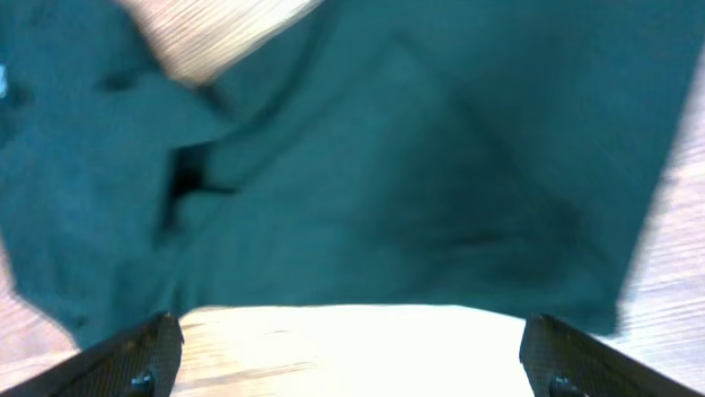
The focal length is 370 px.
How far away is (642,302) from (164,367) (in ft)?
0.948

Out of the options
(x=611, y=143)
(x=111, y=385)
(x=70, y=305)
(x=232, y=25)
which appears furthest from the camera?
(x=70, y=305)

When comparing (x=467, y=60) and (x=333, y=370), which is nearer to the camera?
(x=467, y=60)

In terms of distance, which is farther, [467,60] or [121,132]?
[121,132]

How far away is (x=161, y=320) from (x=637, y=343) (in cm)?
30.2

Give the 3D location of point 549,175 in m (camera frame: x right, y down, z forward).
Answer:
(0.130, -0.015, 0.241)

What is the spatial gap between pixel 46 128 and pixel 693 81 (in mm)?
489

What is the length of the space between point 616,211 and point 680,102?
0.072 m

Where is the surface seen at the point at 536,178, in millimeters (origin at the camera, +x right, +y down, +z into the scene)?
(123, -13, 244)

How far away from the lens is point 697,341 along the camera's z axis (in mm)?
241

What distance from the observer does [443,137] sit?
25.3cm

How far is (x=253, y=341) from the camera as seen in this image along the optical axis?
1.125 ft

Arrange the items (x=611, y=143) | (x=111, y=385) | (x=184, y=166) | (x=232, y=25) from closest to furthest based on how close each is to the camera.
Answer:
(x=111, y=385), (x=611, y=143), (x=232, y=25), (x=184, y=166)

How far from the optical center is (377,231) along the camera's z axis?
28.3cm

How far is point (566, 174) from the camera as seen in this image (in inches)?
9.37

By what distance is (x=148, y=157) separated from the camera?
0.904ft

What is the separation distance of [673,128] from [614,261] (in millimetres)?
89

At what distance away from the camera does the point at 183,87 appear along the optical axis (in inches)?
9.47

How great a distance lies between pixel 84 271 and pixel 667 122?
0.505 metres

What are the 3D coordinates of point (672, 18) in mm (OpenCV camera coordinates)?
(180, -101, 205)

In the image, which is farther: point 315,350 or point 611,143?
point 315,350

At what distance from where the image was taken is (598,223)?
0.787 feet

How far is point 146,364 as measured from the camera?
3.12 inches
